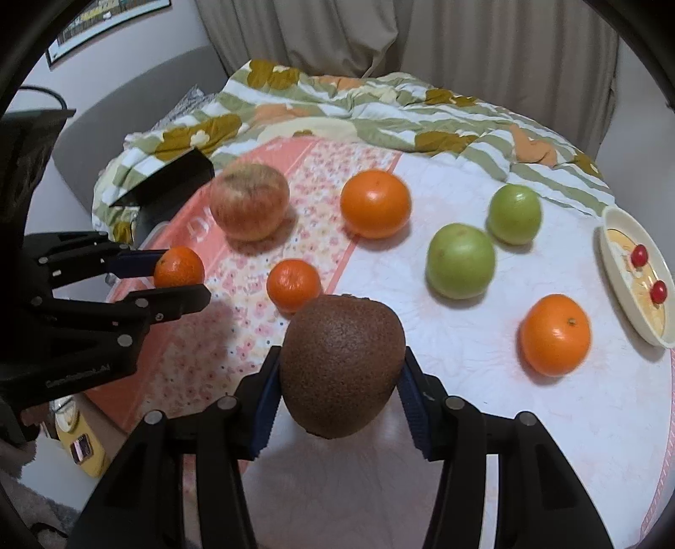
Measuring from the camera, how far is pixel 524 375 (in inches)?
5.58

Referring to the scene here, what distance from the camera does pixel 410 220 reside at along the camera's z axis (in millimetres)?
221

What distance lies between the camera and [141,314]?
0.310 ft

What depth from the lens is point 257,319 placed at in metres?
0.186

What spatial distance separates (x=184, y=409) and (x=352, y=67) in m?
1.446

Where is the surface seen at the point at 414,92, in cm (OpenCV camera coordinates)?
(30.0, -77.7, 78.0)

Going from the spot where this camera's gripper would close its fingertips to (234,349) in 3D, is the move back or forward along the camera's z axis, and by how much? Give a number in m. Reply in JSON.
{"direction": "forward", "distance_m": 0.046}

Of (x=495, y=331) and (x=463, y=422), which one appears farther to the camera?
(x=495, y=331)

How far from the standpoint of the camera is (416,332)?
16.9cm

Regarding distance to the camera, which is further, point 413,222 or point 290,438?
point 413,222

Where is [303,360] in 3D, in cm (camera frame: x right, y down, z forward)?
(-1.3, 2.7, 9.3)

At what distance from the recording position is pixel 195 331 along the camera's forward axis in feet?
0.605

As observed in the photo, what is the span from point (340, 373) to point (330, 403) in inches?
0.49

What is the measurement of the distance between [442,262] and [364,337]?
0.092 m

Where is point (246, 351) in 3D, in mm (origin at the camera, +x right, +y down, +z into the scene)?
(-66, 45, 174)

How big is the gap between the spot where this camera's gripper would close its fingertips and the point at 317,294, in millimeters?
58

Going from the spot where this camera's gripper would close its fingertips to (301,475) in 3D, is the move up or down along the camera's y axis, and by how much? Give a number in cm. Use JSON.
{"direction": "down", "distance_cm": 7.8}

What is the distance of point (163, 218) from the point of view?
23.11 inches

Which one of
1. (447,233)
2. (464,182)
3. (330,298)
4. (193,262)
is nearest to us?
(330,298)

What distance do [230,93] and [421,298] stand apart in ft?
3.632

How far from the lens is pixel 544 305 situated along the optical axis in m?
0.132

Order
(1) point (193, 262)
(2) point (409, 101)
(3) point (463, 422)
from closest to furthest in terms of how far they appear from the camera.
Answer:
(3) point (463, 422), (1) point (193, 262), (2) point (409, 101)

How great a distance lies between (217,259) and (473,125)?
34.61 inches

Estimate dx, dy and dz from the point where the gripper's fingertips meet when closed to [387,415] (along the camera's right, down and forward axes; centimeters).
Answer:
(2.9, 4.1, 1.4)

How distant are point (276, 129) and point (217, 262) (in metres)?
0.607

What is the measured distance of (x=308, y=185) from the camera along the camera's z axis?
25.9 centimetres

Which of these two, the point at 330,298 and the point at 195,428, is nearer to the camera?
the point at 195,428
